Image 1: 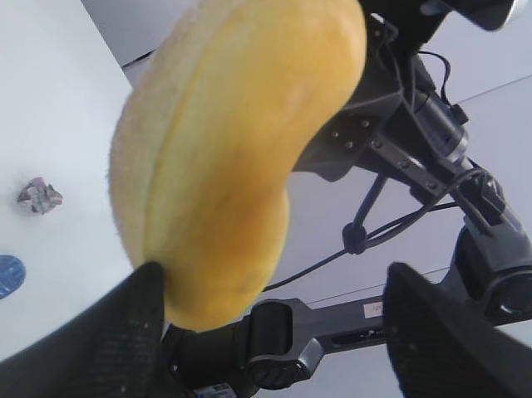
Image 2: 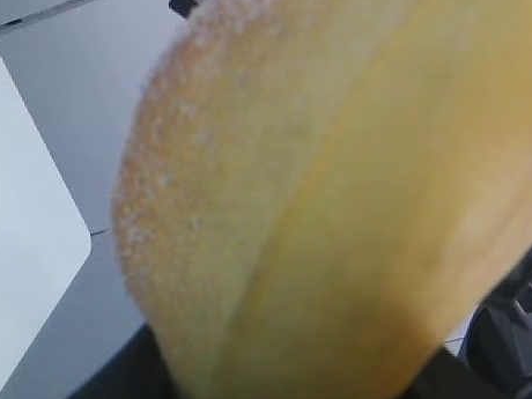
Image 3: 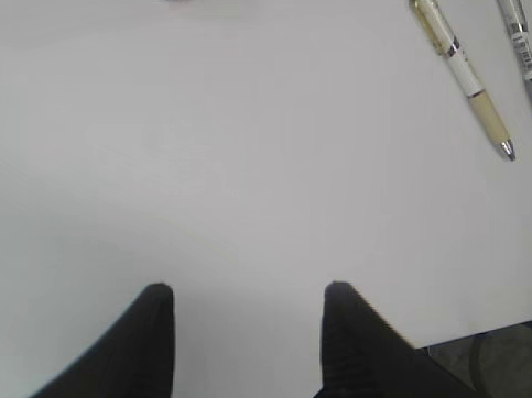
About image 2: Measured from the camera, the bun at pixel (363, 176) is 69 millimetres away.
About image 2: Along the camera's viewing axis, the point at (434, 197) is 70 millimetres out.
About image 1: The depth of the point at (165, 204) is 106 millimetres.
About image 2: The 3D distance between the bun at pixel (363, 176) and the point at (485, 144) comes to 16 millimetres.
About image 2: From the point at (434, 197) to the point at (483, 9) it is 23 millimetres.
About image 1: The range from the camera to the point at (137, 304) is 99 millimetres.
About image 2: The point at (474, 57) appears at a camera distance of 67 millimetres.
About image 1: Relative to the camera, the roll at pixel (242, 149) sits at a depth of 98 millimetres.
